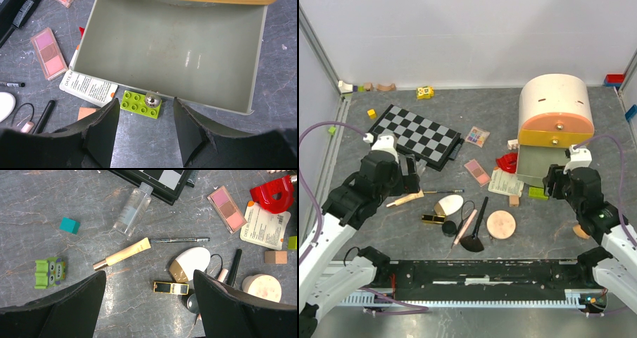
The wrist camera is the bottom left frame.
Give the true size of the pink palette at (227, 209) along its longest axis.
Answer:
Approx. 10.5 cm.
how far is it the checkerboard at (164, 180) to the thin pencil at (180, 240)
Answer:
Approx. 12.6 cm.
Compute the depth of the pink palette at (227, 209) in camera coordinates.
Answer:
Approx. 35.1 cm.
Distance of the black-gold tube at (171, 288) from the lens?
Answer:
Approx. 31.9 cm.
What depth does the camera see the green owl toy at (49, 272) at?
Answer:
Approx. 25.3 cm.
